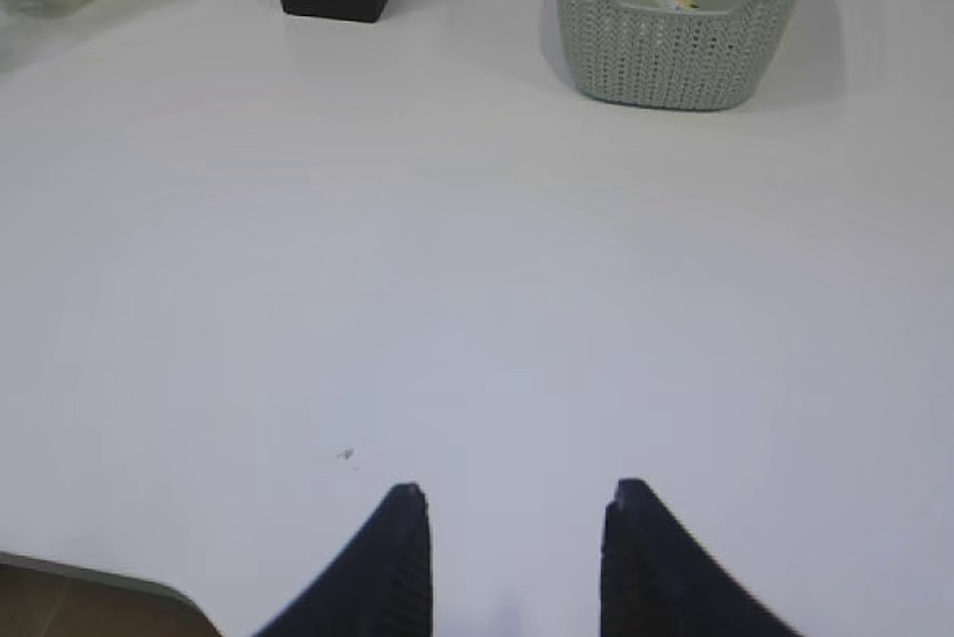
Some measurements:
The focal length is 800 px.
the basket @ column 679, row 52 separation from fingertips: 429 millimeters
